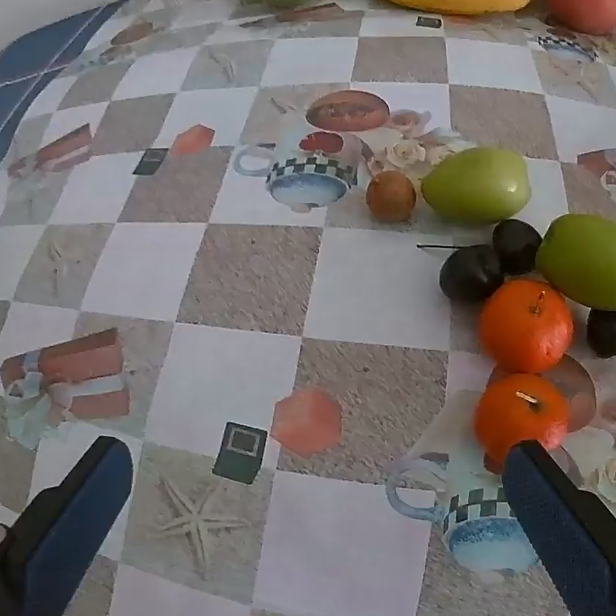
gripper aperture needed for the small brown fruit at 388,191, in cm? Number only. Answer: 2.5
